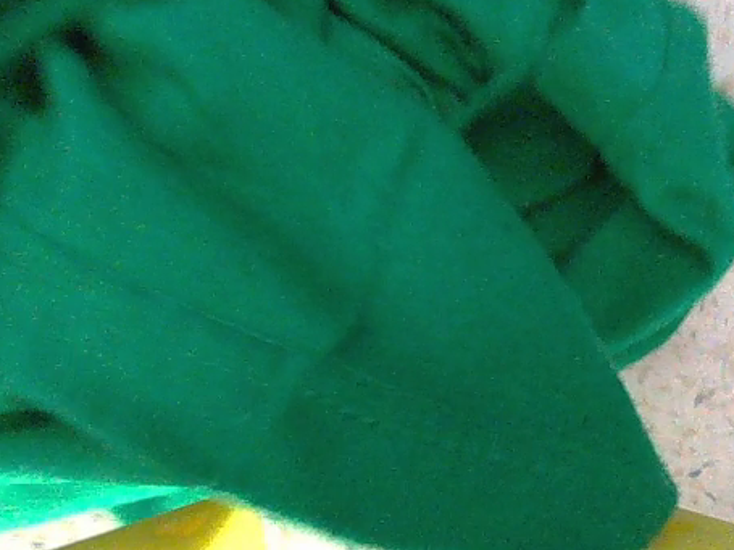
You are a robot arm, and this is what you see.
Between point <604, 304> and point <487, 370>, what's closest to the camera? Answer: Point <487, 370>
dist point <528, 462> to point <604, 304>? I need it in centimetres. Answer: About 5.0 cm
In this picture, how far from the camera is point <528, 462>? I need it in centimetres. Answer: About 7.7 cm
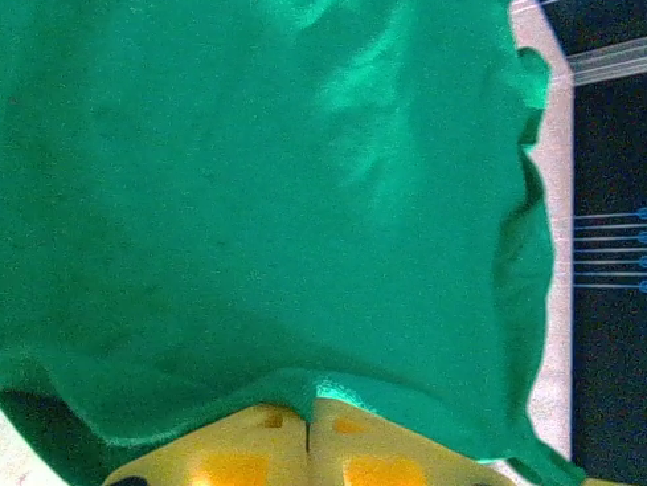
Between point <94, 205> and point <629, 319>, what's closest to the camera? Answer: Point <94, 205>
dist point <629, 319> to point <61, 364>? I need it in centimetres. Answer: About 80.5 cm
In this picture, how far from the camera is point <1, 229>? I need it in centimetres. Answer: About 15.6 cm
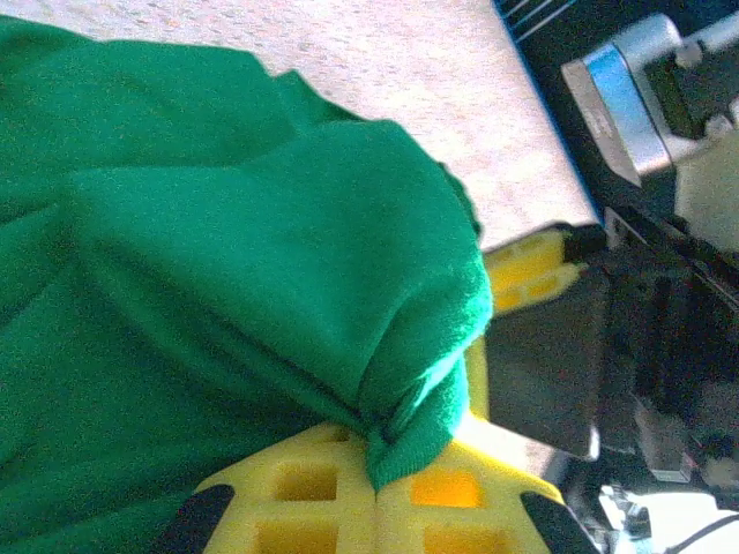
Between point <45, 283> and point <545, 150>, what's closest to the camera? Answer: Point <45, 283>
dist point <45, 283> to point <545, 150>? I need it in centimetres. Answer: About 52.5 cm
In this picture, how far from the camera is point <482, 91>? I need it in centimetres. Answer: About 44.6 cm
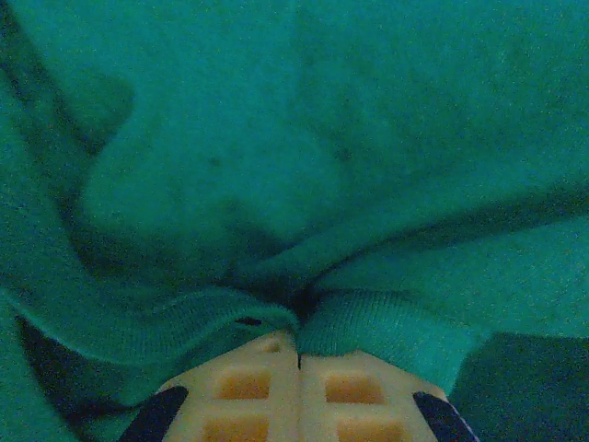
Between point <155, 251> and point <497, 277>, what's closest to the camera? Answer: Point <497, 277>
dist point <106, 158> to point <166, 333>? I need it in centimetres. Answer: About 4.3 cm
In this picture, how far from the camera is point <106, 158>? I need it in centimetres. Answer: About 8.5 cm
